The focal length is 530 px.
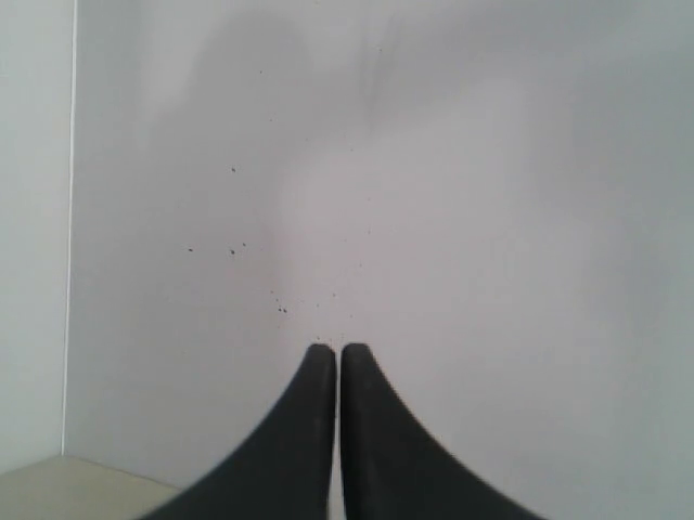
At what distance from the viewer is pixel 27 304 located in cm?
100.6

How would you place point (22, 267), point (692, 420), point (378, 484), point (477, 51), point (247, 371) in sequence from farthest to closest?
point (22, 267), point (247, 371), point (477, 51), point (692, 420), point (378, 484)

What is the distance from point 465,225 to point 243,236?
1.189 ft

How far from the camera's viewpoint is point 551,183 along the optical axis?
2.081ft

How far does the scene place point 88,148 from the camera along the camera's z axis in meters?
1.051

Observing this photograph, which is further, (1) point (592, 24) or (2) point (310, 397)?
(1) point (592, 24)

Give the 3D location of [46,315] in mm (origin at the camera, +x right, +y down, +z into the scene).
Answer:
(-576, 149, 1038)

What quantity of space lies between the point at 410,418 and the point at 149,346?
965mm

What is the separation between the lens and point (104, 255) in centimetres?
102.4

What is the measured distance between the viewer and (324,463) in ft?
0.234

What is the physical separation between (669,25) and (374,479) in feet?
2.216

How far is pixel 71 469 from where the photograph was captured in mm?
1007

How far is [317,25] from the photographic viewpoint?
0.794 meters

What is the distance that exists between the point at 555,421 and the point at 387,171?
0.373 m

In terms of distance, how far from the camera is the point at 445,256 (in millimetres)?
693

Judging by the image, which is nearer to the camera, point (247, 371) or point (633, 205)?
point (633, 205)

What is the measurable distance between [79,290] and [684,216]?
1.017 meters

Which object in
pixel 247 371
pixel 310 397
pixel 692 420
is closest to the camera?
pixel 310 397

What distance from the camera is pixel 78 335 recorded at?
1.060 metres

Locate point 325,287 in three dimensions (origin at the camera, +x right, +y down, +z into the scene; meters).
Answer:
(-0.029, 0.072, 0.780)

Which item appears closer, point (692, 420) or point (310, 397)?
point (310, 397)

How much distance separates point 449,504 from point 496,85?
2.194ft

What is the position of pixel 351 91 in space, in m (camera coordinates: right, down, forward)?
(0.009, -0.210, 0.762)
